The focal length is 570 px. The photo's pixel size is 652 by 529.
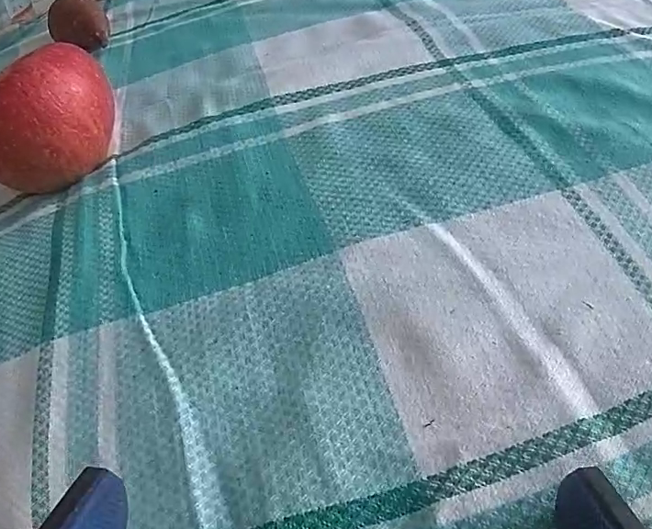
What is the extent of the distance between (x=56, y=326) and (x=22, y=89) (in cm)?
9.7

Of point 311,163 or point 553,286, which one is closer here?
point 553,286

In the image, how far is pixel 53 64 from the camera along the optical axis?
198 mm

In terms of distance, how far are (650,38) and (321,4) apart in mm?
186

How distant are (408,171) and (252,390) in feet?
0.308

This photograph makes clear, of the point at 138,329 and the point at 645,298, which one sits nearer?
the point at 645,298

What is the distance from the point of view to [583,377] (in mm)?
126

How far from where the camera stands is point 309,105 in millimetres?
231

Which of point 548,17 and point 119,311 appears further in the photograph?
point 548,17

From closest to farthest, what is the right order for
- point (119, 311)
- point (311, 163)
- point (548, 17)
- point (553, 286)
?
point (553, 286) → point (119, 311) → point (311, 163) → point (548, 17)

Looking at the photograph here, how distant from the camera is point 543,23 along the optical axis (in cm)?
25.6

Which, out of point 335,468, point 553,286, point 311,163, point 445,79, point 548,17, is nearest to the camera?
point 335,468

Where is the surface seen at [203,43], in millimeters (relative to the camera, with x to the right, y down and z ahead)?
(-70, -128, 303)

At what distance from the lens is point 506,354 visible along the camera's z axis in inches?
5.31

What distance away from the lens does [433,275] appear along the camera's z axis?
0.156 metres

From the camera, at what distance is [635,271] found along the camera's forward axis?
14.5 centimetres

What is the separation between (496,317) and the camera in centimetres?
14.3

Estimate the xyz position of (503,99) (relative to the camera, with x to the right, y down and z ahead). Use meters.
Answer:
(0.070, -0.067, 0.213)

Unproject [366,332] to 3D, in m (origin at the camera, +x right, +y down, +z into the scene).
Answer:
(0.011, 0.018, 0.147)

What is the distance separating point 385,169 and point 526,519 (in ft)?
0.413

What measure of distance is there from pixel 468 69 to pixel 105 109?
0.511 feet

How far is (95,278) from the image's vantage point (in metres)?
0.181

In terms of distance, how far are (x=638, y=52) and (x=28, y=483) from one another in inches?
11.78
